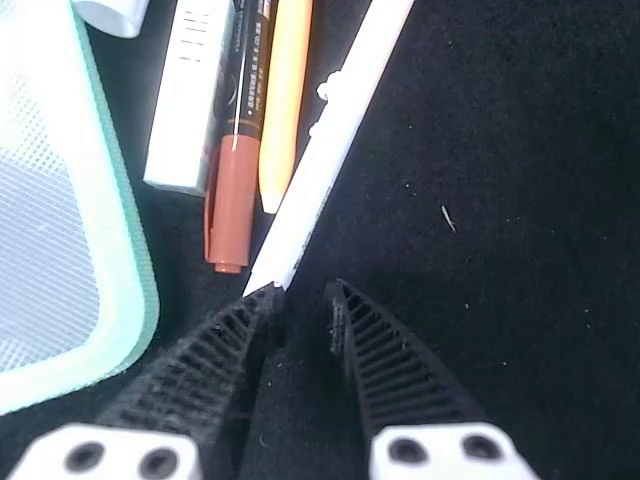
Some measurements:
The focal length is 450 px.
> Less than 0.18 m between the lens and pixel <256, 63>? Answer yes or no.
yes
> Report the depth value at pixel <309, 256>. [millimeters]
I'd say 143 mm.
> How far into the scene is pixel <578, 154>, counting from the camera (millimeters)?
148 mm.
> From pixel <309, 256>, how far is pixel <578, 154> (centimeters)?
About 9.3 cm.
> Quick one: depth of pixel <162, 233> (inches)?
It's roughly 5.6 in from the lens.
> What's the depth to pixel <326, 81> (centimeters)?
Looks like 14.9 cm.
